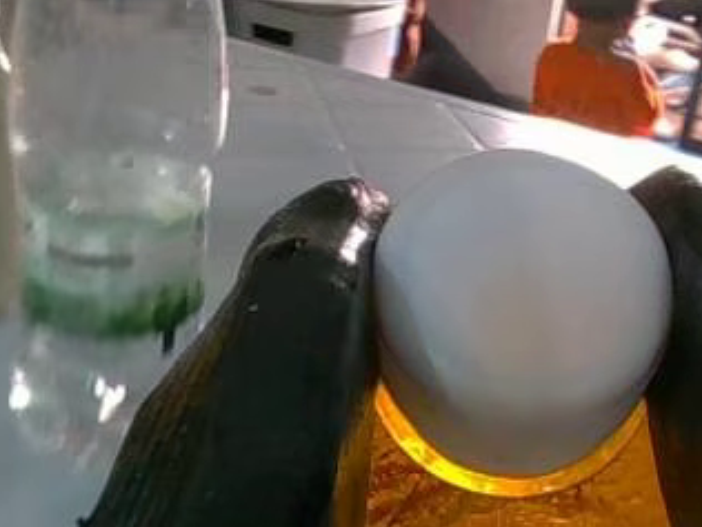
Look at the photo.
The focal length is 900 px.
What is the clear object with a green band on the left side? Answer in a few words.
A clear plastic bottle
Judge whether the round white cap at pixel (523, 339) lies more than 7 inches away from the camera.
no
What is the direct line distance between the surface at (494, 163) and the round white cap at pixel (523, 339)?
0.8 inches
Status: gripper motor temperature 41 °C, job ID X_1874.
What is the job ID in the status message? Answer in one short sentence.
The job ID is X_1874.
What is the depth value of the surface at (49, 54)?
9.0 inches
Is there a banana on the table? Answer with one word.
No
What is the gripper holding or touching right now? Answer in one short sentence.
The gripper is holding an orange bottle by its round, pale grey cap.
